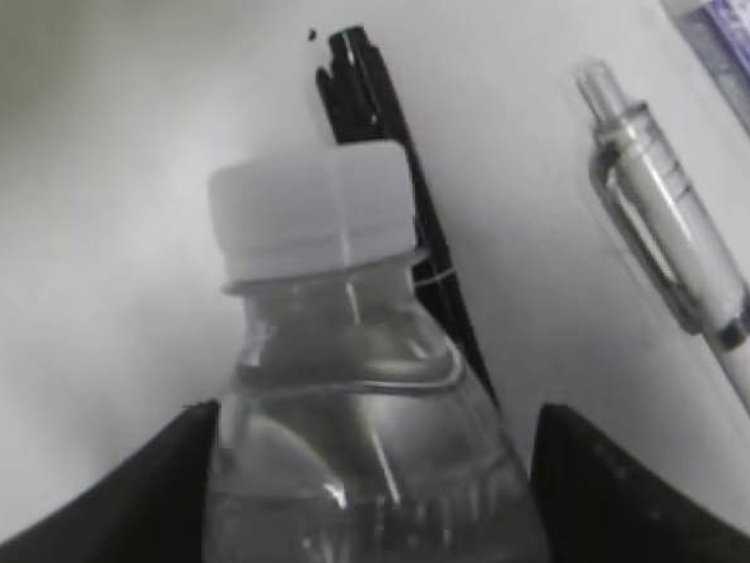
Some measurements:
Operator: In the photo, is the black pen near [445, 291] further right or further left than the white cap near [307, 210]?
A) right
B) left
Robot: A
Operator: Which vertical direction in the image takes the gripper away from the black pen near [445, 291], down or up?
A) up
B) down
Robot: B
